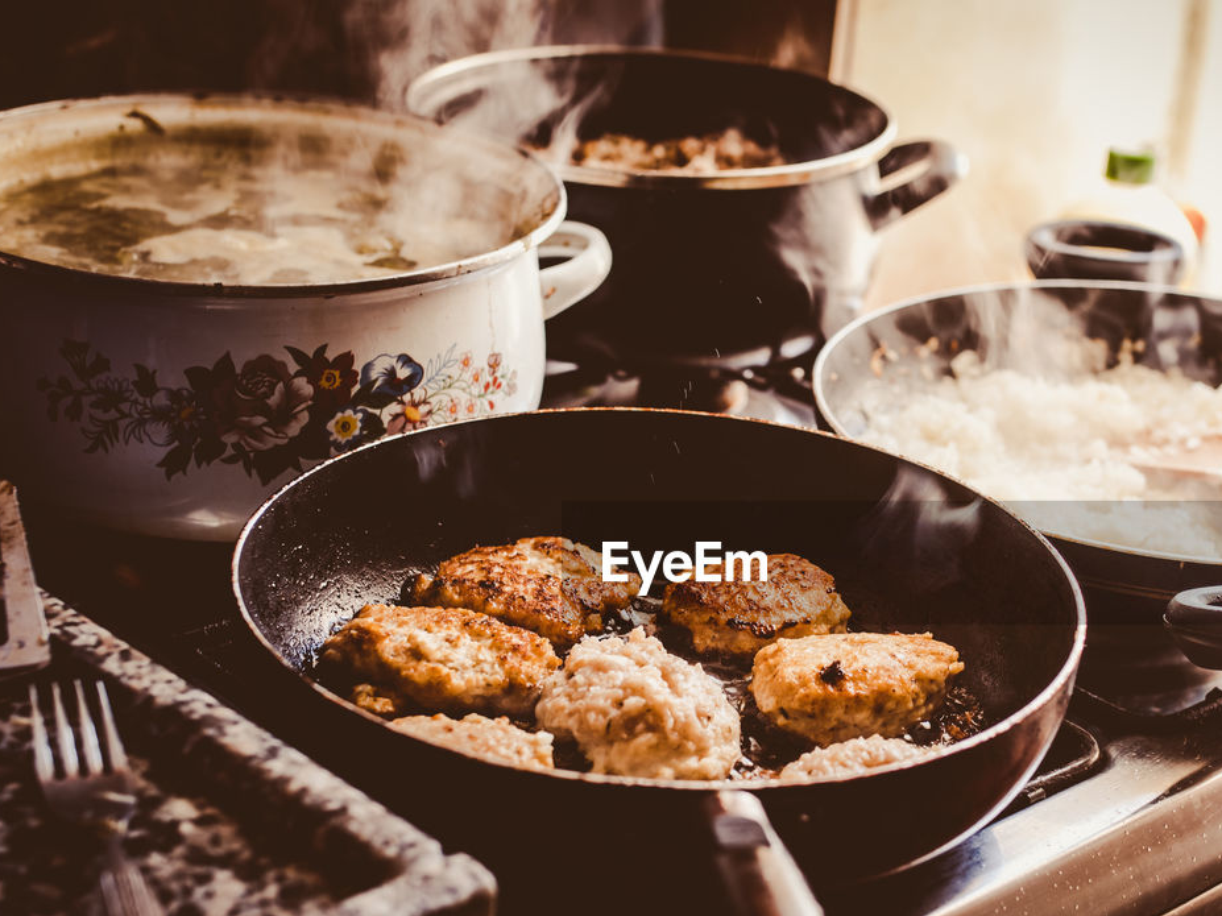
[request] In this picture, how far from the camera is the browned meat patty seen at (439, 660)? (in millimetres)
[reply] 625 millimetres
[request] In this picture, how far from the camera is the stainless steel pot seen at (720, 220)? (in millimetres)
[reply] 780 millimetres
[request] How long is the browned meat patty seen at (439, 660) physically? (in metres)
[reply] 0.083 metres
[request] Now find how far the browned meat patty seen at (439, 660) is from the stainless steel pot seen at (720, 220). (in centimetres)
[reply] 25.7 centimetres
